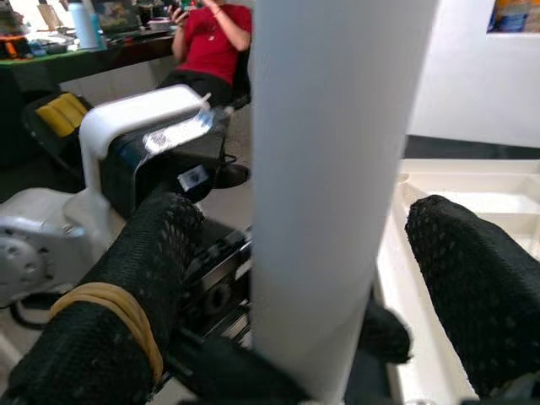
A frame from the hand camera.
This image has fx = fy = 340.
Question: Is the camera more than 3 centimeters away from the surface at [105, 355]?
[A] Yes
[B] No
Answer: A

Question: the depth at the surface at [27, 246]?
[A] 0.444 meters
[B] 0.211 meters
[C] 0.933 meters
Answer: B

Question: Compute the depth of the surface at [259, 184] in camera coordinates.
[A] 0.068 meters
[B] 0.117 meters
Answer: A

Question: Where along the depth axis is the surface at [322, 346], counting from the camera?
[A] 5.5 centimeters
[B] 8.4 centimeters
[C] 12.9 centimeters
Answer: B

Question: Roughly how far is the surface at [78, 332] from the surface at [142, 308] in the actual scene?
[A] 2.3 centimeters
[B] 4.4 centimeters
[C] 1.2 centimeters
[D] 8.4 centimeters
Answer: C

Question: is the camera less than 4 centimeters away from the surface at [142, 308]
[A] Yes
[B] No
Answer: B

